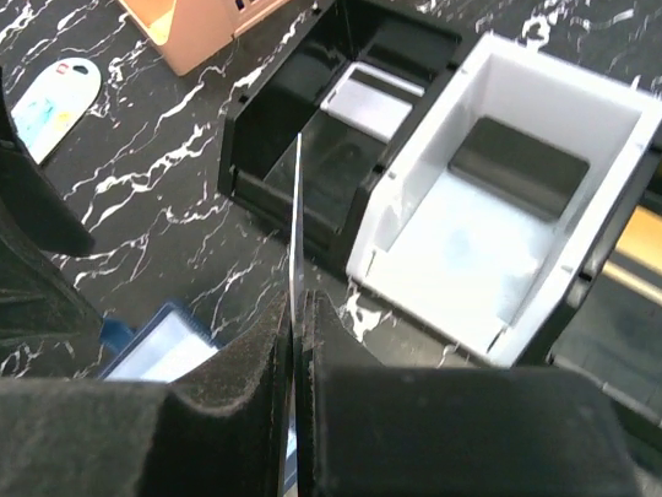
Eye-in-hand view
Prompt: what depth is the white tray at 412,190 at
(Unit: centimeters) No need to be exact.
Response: 33 cm from the camera.

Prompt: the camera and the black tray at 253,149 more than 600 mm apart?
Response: no

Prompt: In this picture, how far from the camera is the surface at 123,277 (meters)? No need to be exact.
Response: 0.39 m, roughly.

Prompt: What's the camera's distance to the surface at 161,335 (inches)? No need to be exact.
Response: The surface at 161,335 sits about 14 in away.

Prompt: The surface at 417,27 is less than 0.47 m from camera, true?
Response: yes

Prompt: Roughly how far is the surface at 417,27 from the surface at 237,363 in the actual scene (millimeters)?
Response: Straight line: 325 mm.

